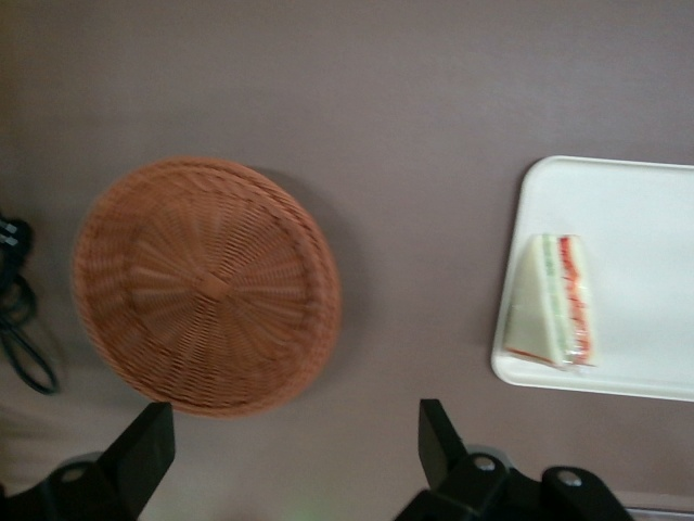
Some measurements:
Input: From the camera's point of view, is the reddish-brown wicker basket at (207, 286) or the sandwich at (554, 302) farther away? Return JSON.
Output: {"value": "reddish-brown wicker basket"}
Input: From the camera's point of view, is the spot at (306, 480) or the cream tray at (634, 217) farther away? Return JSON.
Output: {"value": "spot at (306, 480)"}
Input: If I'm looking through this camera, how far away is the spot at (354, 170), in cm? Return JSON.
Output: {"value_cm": 45.8}
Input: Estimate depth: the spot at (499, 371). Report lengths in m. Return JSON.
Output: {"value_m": 0.499}
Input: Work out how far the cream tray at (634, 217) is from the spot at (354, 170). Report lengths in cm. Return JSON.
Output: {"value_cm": 30.6}
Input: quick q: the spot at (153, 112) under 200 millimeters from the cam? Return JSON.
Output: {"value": false}
